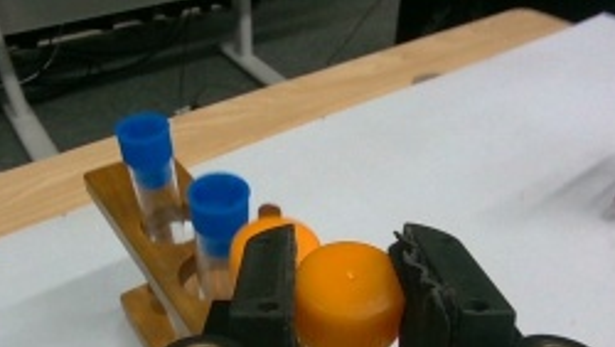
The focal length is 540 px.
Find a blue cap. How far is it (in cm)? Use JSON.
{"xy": [143, 129], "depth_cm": 16.0}
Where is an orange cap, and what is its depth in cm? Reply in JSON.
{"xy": [350, 291], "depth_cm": 8.3}
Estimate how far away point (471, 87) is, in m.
0.450
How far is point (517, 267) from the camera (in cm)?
29.4
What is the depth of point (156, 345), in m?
0.228
